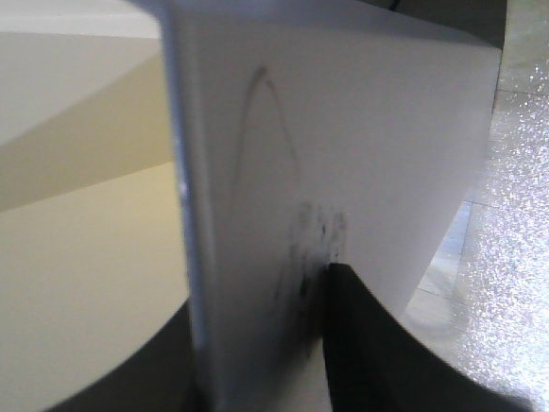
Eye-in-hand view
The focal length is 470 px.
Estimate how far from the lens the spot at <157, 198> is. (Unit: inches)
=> 17.7 in
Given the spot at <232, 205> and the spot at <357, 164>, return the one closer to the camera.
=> The spot at <232, 205>
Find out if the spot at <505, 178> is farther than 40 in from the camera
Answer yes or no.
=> No
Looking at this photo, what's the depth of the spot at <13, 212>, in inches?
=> 14.8 in
